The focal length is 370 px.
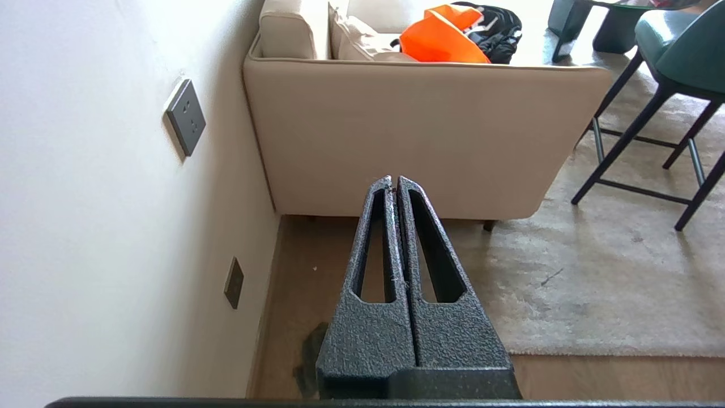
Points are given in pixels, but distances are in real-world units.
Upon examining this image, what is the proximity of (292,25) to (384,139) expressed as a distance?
343 millimetres

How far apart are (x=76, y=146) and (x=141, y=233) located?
139 mm

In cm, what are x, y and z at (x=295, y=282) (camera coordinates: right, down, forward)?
(-22.1, 23.7, 121.4)

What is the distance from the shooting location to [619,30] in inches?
88.88

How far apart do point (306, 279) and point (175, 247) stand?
71.8 centimetres

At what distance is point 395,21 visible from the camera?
5.334ft

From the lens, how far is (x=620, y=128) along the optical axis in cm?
176.1

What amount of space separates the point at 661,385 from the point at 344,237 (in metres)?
1.04

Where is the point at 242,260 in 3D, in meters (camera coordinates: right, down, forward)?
(-0.279, 0.118, 0.859)

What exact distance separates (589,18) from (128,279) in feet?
10.54

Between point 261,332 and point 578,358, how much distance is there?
0.92 meters

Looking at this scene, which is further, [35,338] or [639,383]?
[639,383]

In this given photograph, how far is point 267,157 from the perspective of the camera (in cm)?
100.2

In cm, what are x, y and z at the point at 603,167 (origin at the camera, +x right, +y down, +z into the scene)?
(86.9, -15.6, 132.0)

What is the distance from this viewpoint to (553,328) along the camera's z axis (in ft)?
3.70

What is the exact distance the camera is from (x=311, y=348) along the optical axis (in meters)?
1.07

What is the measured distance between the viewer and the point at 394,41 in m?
1.06

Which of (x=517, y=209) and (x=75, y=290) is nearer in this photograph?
(x=75, y=290)

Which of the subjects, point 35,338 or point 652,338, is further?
point 652,338

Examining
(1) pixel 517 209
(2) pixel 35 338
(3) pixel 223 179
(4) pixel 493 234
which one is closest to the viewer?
(2) pixel 35 338

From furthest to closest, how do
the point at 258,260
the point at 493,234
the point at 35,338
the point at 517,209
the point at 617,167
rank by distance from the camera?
the point at 617,167
the point at 493,234
the point at 517,209
the point at 258,260
the point at 35,338

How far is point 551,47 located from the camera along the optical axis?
2.31 metres

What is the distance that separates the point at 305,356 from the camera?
1062 mm
